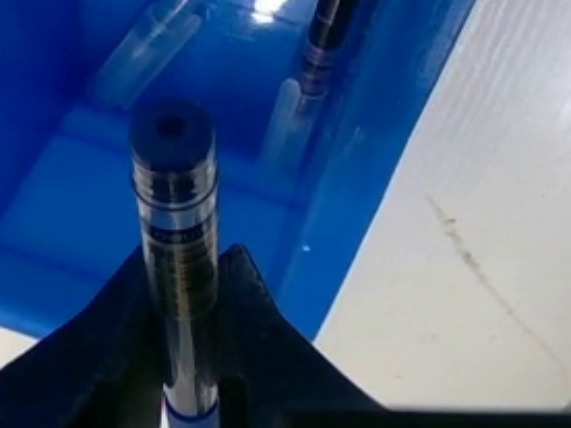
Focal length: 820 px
The estimated distance from the surface at (x=497, y=133) to the surface at (x=323, y=182) is ten centimetres.
The distance between the camera and the surface at (x=228, y=32) comes out to twenty-three centimetres.
The distance between the camera and the surface at (x=323, y=182) comes out to fifteen centimetres.
From the viewpoint of this photo, the surface at (x=116, y=300) is eleven centimetres away.
Of the surface at (x=497, y=133) and the surface at (x=309, y=238), the lower depth value goes to the surface at (x=309, y=238).
The real-world distance between the surface at (x=309, y=238) and the surface at (x=228, y=32) is approximately nine centimetres.
The range from the camera to the surface at (x=385, y=209) is twenty-seven centimetres.
